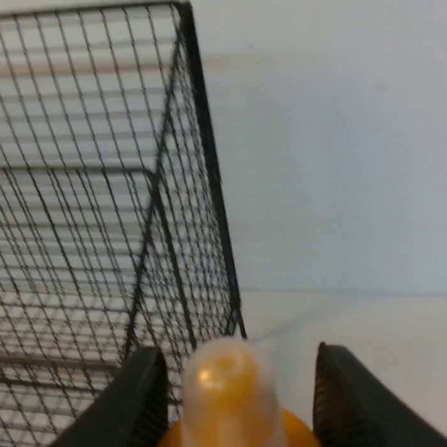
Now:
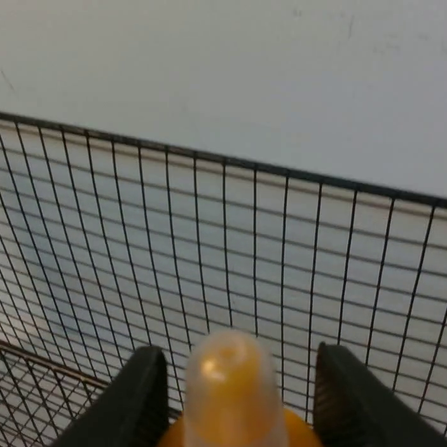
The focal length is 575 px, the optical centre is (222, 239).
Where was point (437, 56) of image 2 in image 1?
out of view
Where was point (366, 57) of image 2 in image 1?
out of view
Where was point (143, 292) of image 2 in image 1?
[0, 228]
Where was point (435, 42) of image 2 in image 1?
out of view
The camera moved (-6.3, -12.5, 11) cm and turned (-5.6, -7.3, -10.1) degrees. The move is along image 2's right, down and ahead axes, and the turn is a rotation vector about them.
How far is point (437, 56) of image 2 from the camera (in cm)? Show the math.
In image 1: out of view, so can't triangulate
Depth by eye ≈ 22.5 cm
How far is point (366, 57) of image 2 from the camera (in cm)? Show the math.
In image 1: out of view, so can't triangulate
Depth by eye ≈ 23.6 cm
